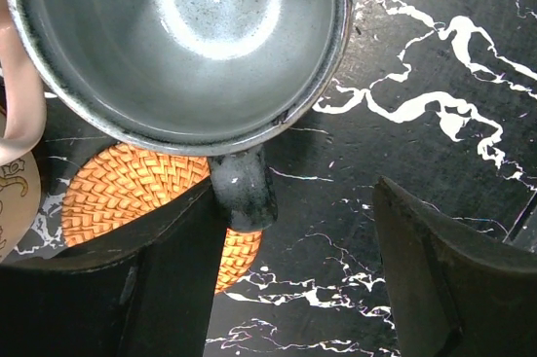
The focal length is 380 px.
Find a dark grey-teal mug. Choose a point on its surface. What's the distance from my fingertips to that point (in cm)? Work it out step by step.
Where the fingertips would meet: pixel (300, 181), depth ≈ 14.9 cm
Dark grey-teal mug: pixel (185, 20), depth ≈ 16.3 cm
Ahead = object depth − fingertip depth = 16.3 − 14.9 = 1.4 cm
Right of the fingertips ≈ -4.9 cm
Down from the fingertips ≈ -6.7 cm
Total distance = √(ahead² + right² + down²) = √(1.4² + (-4.9)² + (-6.7)²) = 8.4 cm
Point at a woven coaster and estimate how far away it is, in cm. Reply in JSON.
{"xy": [127, 181], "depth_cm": 19.7}
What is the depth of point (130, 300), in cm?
6.6
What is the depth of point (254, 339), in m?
0.255
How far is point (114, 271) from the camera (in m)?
0.061
